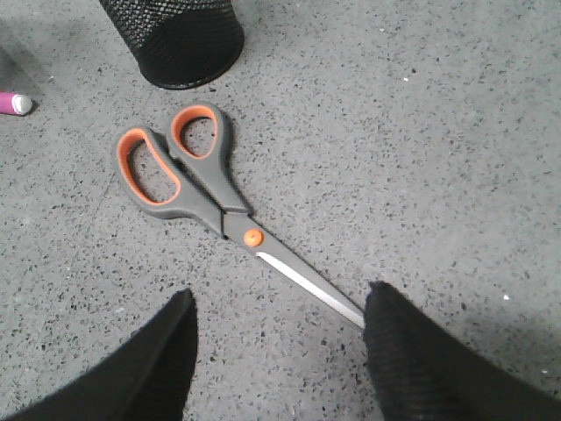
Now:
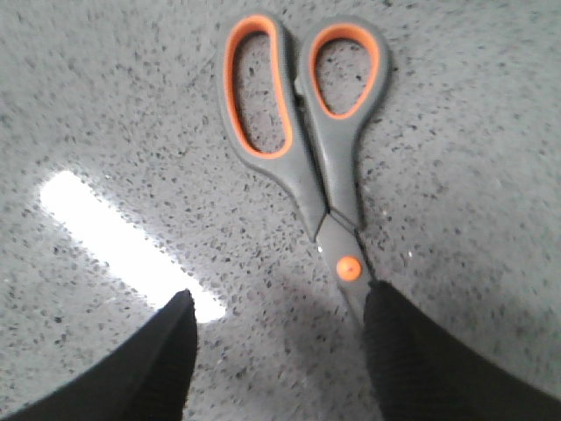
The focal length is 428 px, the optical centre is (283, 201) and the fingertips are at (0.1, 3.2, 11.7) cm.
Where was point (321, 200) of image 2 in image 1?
[214, 207]
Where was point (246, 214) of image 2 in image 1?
[173, 248]
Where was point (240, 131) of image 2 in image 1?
[145, 197]
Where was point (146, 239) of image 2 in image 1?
[107, 303]
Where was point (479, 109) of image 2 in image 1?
[294, 113]
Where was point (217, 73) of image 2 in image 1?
[119, 175]
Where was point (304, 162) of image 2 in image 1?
[194, 191]
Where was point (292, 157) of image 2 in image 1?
[184, 192]
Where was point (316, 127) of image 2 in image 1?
[194, 170]
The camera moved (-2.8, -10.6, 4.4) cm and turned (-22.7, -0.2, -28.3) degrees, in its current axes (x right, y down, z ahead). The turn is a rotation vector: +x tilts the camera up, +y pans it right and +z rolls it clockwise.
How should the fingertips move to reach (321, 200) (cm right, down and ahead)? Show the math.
Match in image 1: (214, 207)
Lens distortion: small
Corrected for the turn = (214, 207) rotated by (22.7, 0.2, 28.3) degrees = (259, -1)
Parallax in y = -1 - 200 = -201 px
Pixels from centre = -1 - 201 = -202 px
Depth = (focal length * move down - pixels from centre * move ahead) / parallax = (428 * (-10.6) - (-202) * 4.4) / (-201) = (-4536.8 - (-888.8)) / (-201) = -3648 / (-201) = 18.1 cm
Right of the camera = (x - centre x) * depth / focal length = (321 - 283) * 18.1 / 428 = 1.6 cm
Down from the camera = (y - centre y) * depth / focal length = (200 - 201) * 18.1 / 428 = 0.0 cm
Offset = (right, down, depth) - fingertips = (1.6, 0.0, 18.1) - (0.1, 3.2, 11.7) = (1.5, -3.2, 6.4) cm
Between the fingers? no
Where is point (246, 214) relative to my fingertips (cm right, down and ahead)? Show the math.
Match in image 1: (173, 248)
Lens distortion: small
Corrected for the turn = (173, 248) rotated by (22.7, 0.2, 28.3) degrees = (201, 19)
Parallax in y = 19 - 214 = -195 px
Pixels from centre = 19 - 201 = -182 px
Depth = (focal length * move down - pixels from centre * move ahead) / parallax = (428 * (-10.6) - (-182) * 4.4) / (-195) = (-4536.8 - (-800.8)) / (-195) = -3736 / (-195) = 19.2 cm
Right of the camera = (x - centre x) * depth / focal length = (246 - 283) * 19.2 / 428 = -1.7 cm
Down from the camera = (y - centre y) * depth / focal length = (214 - 201) * 19.2 / 428 = 0.6 cm
Offset = (right, down, depth) - fingertips = (-1.7, 0.6, 19.2) - (0.1, 3.2, 11.7) = (-1.8, -2.6, 7.5) cm
Between the fingers? no
